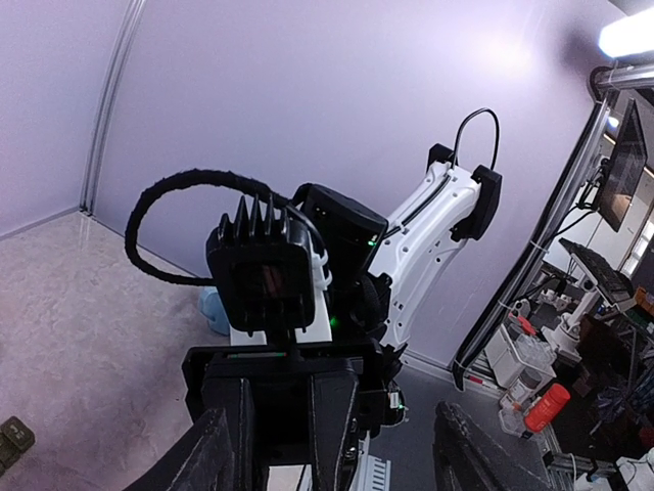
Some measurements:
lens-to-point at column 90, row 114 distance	27 inches.
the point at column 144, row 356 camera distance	19 inches.
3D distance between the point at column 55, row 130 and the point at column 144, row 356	21 inches.
